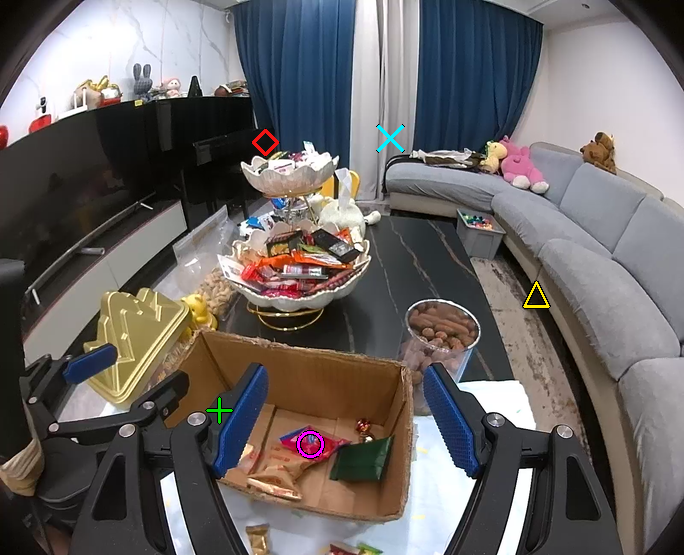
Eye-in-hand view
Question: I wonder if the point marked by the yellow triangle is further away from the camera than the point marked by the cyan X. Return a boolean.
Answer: false

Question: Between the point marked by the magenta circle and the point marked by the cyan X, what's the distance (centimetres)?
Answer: ~249.6 cm

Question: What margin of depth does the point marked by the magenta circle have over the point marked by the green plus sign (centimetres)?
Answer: ~19.2 cm

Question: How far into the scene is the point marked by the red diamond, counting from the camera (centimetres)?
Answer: ~204.2 cm

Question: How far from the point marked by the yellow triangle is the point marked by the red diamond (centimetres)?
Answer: ~242.4 cm

